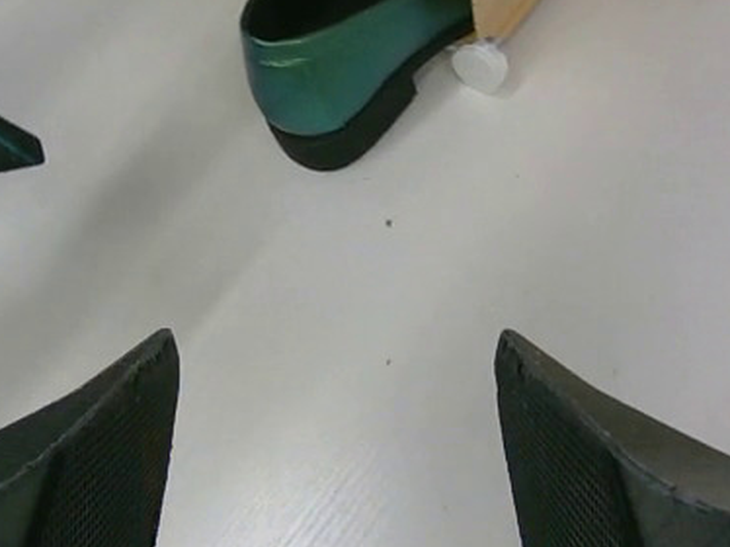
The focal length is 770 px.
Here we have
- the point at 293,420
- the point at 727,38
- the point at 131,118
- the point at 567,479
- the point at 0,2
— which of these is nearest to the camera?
the point at 567,479

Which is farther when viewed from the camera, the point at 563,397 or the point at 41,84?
the point at 41,84

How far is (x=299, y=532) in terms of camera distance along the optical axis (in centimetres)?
39.8

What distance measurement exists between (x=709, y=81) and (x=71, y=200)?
422mm

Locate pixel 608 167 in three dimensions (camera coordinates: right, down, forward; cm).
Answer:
(14.3, -6.3, 45.2)

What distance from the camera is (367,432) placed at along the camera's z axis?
413mm

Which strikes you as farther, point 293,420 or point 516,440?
point 293,420

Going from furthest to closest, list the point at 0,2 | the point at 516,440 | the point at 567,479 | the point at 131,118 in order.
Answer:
1. the point at 0,2
2. the point at 131,118
3. the point at 516,440
4. the point at 567,479

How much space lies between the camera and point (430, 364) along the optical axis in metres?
0.422

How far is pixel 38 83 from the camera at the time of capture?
0.577 metres

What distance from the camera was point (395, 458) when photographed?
40.5 centimetres

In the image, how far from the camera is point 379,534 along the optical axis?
39.0 cm

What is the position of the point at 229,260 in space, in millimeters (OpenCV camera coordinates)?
(-85, -8, 475)

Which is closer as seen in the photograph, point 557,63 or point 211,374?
point 211,374

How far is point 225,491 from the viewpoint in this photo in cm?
41.4

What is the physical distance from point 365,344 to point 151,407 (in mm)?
310

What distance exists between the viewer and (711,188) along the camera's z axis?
0.433 metres

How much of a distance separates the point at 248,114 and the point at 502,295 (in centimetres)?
21.9

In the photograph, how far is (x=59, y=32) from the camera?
1.960 ft

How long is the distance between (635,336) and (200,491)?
0.812ft

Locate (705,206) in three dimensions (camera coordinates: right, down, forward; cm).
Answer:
(19.1, -3.8, 42.9)

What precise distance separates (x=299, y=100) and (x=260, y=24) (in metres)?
0.048

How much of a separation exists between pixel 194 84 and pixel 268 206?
0.125 meters
